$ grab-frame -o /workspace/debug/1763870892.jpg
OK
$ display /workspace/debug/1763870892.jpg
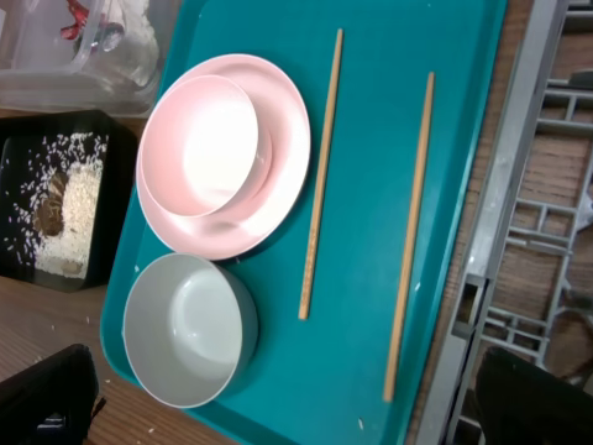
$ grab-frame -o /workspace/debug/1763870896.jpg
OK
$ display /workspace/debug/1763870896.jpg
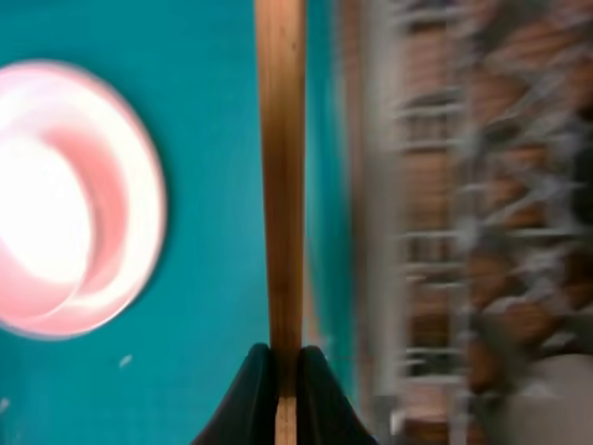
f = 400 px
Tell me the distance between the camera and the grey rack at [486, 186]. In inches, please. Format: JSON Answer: {"value_in": 9.4}
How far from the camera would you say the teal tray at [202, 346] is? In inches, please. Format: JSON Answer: {"value_in": 11.1}
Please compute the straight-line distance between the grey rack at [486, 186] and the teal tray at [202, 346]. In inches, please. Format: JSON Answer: {"value_in": 8.4}
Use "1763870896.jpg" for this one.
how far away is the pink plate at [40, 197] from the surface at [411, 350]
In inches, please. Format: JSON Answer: {"value_in": 10.6}
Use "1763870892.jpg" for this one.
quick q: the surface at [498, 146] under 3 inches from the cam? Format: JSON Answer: {"value": false}
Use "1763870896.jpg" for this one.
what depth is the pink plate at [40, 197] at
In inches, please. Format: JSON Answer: {"value_in": 10.6}
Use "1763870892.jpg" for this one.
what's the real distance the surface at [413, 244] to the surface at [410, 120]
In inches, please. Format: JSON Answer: {"value_in": 3.7}
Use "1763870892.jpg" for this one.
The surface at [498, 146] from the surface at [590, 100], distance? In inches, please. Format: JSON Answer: {"value_in": 4.4}
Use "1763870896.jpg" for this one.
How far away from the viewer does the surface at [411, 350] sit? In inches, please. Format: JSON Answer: {"value_in": 10.1}
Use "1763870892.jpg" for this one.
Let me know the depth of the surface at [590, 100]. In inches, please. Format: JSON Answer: {"value_in": 9.8}
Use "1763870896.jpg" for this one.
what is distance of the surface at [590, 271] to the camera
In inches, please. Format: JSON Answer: {"value_in": 9.2}
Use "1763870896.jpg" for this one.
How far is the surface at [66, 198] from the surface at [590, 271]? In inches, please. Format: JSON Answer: {"value_in": 13.0}
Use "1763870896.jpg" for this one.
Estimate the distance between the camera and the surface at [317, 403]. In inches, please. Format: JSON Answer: {"value_in": 2.6}
